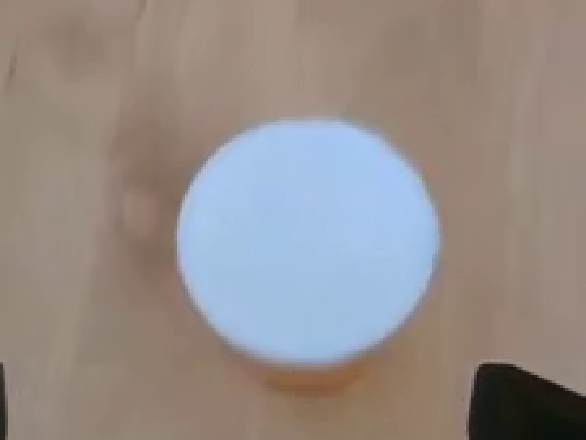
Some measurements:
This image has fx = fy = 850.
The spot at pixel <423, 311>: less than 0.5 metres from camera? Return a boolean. true
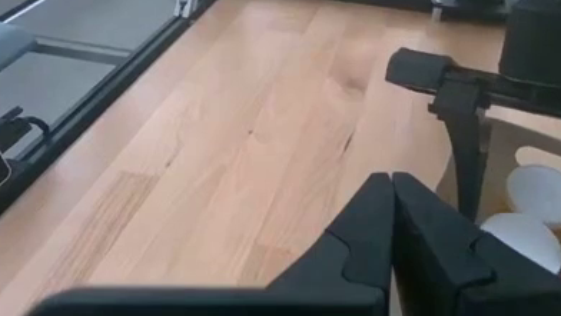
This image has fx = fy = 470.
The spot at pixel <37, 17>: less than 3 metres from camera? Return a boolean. true
